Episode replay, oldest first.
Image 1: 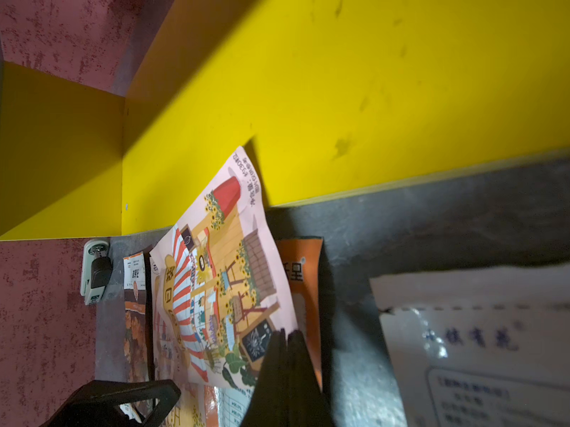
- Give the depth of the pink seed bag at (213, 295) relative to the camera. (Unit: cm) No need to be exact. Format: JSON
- {"result_cm": 15}
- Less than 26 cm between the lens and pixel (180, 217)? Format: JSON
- {"result": true}
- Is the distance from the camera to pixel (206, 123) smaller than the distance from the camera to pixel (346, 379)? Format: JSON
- {"result": false}
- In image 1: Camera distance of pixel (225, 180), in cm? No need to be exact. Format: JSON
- {"result_cm": 14}
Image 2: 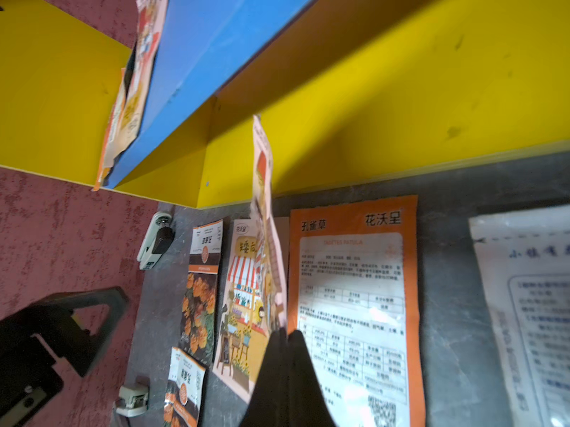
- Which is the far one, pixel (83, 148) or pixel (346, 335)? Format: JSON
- {"result": "pixel (83, 148)"}
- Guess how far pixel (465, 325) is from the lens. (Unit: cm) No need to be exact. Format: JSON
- {"result_cm": 13}
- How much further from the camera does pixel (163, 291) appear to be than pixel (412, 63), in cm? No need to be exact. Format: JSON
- {"result_cm": 33}
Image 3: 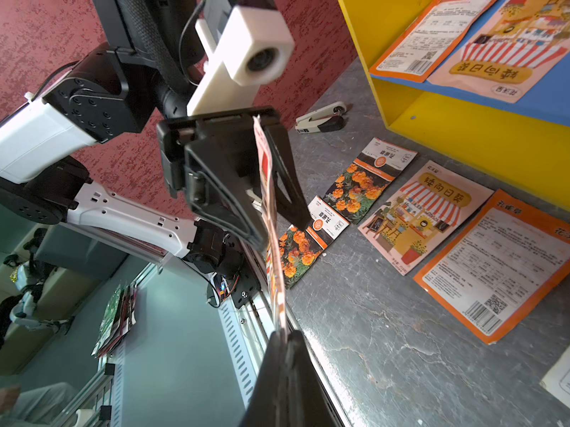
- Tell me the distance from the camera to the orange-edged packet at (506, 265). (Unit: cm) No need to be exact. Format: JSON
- {"result_cm": 31}
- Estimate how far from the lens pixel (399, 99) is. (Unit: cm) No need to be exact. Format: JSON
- {"result_cm": 49}
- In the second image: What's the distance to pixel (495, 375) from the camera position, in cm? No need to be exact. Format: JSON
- {"result_cm": 12}
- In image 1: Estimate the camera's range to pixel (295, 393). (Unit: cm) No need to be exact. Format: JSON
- {"result_cm": 7}
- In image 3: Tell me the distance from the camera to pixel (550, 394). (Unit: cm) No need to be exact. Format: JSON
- {"result_cm": 24}
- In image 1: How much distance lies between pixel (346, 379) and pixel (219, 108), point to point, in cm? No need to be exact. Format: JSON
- {"result_cm": 16}
